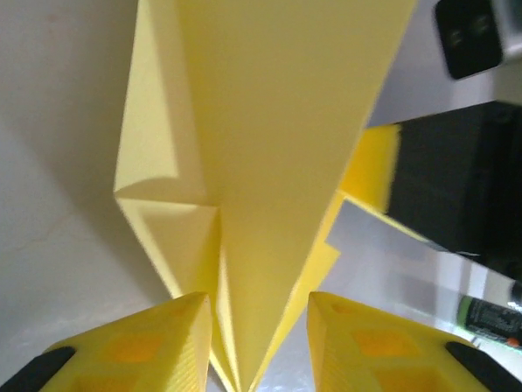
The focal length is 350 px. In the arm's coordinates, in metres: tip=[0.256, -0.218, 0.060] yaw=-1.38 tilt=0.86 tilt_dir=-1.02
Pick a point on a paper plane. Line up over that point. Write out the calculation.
Paper plane: pixel (270, 130)
Where the gripper would land: (179, 270)
Error right in the picture ≈ 0.015 m
Error up in the picture ≈ 0.048 m
Picture right, in the arm's axes = (cos(yaw), sin(yaw)) = (cos(-1.38), sin(-1.38)) = (0.190, -0.982)
Picture up, in the arm's axes = (-sin(yaw), cos(yaw)) = (0.982, 0.190)
Move = error right × picture right + error up × picture up = 0.015 × (0.190, -0.982) + 0.048 × (0.982, 0.190) = (0.050, -0.006) m
Target = tip + move = (0.256, -0.218) + (0.050, -0.006) = (0.306, -0.224) m
Length of the move = √(0.050² + (-0.006)²) = 0.050 m
Already lined up (within 0.02 m)? 0.050 ≥ 0.02, so no
